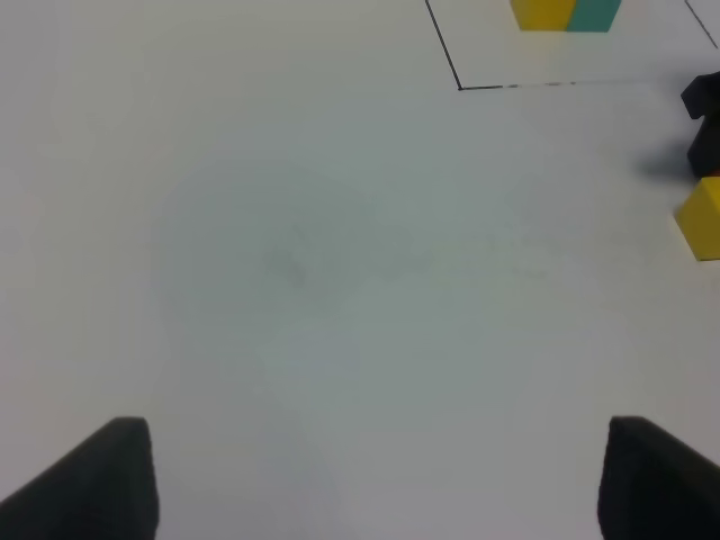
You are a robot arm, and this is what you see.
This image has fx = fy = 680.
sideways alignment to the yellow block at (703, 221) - 0.210m right
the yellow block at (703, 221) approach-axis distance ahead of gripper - 0.307m
